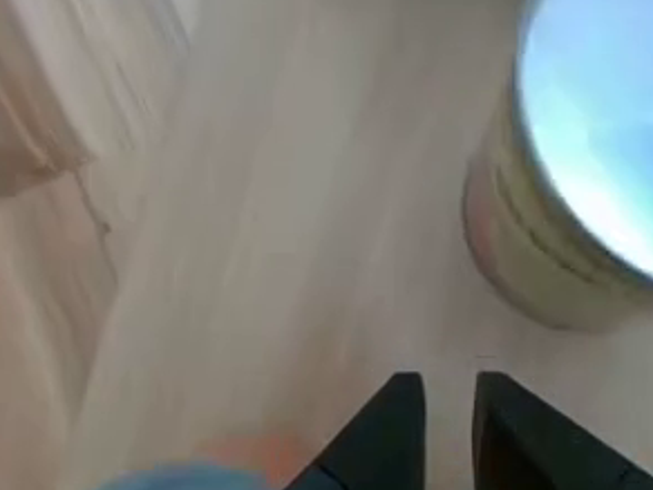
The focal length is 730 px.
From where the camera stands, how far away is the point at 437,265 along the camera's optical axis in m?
0.201

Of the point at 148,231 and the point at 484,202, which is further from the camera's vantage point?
the point at 148,231

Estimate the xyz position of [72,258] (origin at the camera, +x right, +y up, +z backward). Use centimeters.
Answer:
(-8.9, -0.5, -26.2)

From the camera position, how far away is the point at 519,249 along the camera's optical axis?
0.147 metres

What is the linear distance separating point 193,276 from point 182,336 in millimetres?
17

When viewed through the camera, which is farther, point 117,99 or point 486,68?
point 117,99

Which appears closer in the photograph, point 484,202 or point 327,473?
point 327,473

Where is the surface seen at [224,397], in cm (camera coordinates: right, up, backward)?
(-2.8, -4.2, -20.2)

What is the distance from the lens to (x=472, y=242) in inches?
7.62

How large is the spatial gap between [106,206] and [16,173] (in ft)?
0.117

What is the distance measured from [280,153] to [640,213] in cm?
12.6

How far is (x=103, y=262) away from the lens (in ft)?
0.854

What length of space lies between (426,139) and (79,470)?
0.134 metres

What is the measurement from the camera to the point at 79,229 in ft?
0.864

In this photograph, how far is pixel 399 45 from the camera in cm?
21.3

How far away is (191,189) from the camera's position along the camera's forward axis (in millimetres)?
213

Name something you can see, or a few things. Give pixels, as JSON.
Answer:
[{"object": "yellow-green label", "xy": [528, 251]}]

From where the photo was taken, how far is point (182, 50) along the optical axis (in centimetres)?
27.0
